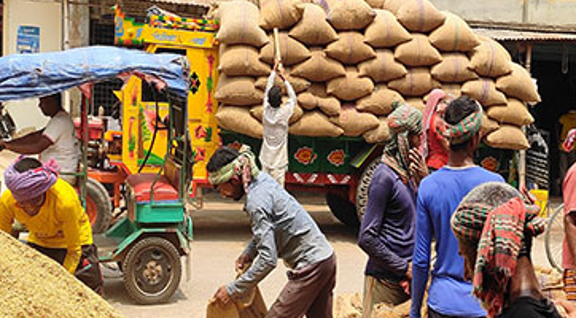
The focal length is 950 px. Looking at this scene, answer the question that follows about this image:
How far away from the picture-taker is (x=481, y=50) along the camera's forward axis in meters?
11.7

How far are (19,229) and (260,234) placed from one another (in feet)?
5.92

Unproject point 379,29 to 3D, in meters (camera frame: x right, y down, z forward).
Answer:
(1.09, -1.55, 11.33)

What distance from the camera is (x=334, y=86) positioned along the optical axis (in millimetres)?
11237

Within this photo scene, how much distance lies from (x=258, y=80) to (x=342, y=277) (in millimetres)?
2593

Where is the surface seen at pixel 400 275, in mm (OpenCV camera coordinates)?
(596, 622, 5022)

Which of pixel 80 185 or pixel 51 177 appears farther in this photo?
pixel 80 185

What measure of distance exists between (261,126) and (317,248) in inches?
236

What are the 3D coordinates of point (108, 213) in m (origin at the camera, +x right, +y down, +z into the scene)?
(-1.64, 0.51, 8.99)

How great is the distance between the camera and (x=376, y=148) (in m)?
11.5

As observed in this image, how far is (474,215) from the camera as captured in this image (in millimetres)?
2918

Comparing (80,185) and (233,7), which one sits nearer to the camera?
(80,185)

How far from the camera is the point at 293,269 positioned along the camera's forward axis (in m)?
5.08

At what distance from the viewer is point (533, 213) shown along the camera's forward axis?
9.58 ft

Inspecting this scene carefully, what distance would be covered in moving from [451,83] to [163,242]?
15.6 feet

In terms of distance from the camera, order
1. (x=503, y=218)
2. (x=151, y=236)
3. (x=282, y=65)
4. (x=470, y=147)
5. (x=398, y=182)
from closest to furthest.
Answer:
(x=503, y=218) < (x=470, y=147) < (x=398, y=182) < (x=151, y=236) < (x=282, y=65)

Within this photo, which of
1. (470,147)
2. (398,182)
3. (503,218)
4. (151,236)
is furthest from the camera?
(151,236)

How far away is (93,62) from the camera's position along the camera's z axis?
8.13 metres

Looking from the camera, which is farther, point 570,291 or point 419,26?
point 419,26

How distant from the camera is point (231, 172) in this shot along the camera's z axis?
5159mm

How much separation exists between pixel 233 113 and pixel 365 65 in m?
1.70

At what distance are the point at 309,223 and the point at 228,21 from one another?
610cm

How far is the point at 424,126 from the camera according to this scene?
5.08 meters
